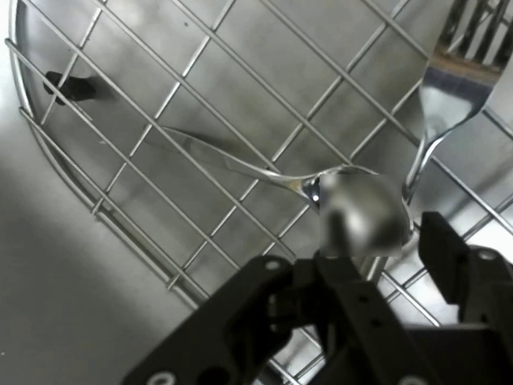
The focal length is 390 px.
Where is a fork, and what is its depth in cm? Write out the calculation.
Position in the image: (446, 90)
Opposite edges: (422, 81), (483, 107)
Span in the image = sqrt((483 - 422)^2 + (107 - 81)^2) = 66 px
True span: about 2.4 cm
Distance = focal length * true span / span in the image = 390 * 2.4 / 66 = 14.2 cm
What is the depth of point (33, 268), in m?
0.20
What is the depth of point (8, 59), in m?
0.22
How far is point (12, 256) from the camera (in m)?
0.20
